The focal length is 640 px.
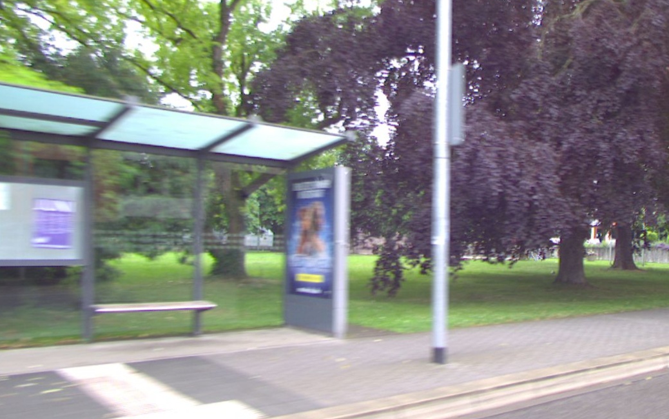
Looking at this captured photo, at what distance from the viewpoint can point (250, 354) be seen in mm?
7583

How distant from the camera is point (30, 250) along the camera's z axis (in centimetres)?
806

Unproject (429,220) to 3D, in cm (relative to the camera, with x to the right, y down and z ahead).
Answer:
(213, 24, 1414)

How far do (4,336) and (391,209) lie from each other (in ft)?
31.2

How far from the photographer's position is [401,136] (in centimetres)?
1545

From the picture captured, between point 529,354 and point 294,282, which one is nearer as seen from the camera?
point 529,354

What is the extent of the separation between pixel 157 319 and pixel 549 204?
746 centimetres

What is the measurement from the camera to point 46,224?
26.8 ft

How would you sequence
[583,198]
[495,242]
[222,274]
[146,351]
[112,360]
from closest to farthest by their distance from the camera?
[112,360] < [146,351] < [583,198] < [495,242] < [222,274]

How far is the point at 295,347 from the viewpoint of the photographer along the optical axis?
8121mm

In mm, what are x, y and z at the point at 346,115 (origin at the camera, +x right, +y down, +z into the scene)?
(296, -2051, 14733)

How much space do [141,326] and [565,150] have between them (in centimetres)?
834

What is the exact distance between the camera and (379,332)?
31.2 ft

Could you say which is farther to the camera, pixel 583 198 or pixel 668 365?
pixel 583 198

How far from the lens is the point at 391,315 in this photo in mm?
11556

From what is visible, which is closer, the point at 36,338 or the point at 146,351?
the point at 146,351

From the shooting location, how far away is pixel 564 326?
1061cm

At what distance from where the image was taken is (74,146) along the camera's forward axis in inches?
354

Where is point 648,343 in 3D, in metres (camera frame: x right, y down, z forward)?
(4.61, 1.88, 8.99)

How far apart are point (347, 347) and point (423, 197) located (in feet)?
24.9

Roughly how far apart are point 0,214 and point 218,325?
3.34m

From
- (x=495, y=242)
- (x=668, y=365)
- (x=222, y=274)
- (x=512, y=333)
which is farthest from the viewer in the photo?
(x=222, y=274)

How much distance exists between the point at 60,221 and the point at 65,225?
0.08 meters
